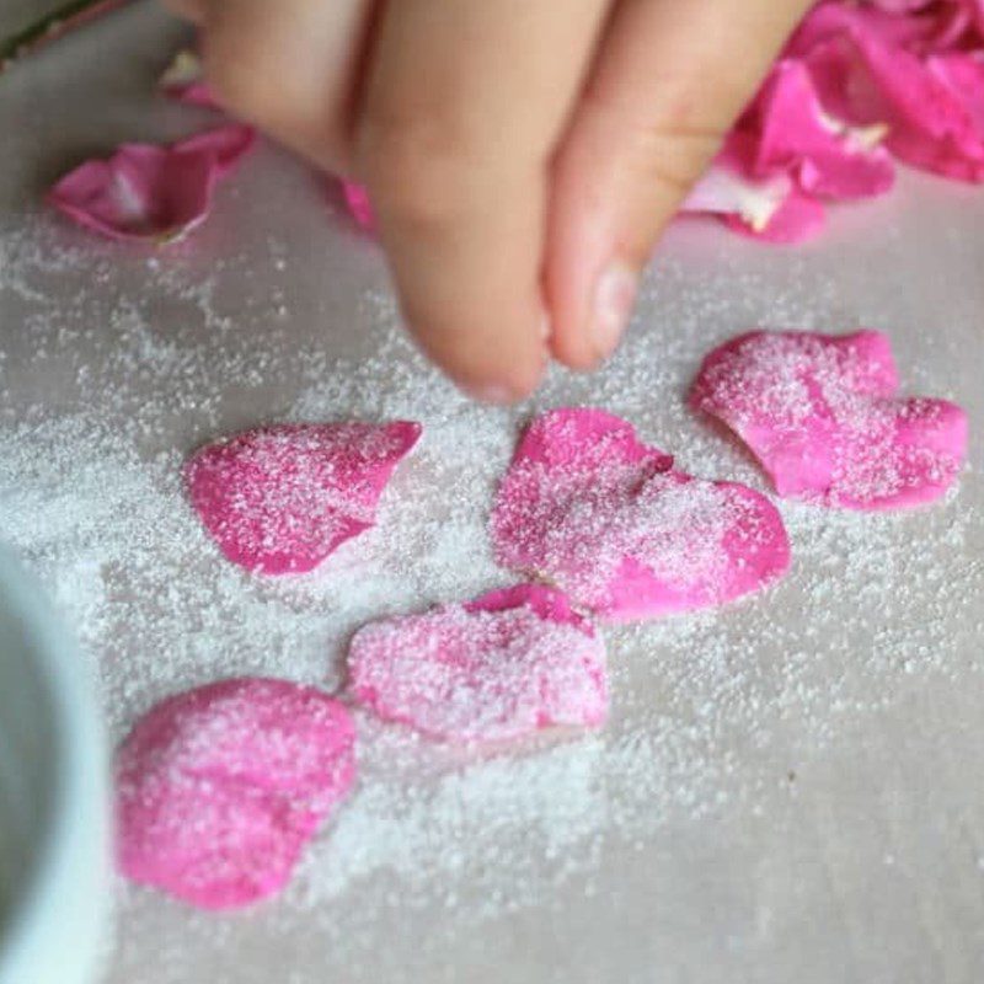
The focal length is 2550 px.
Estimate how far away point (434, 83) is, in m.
0.181
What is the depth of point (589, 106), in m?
0.193
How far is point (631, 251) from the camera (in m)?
0.199
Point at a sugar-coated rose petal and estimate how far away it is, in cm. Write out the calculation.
Position in the image: (630, 522)
Edge pixels: (502, 482), (782, 571)
Size in pixels = √((782 - 502)² + (571 - 482)²) = 294 px
Actual size ≈ 2.6 cm
Depth = focal length · actual size / size in pixels = 2550 · 2.6 / 294 = 22.6 cm
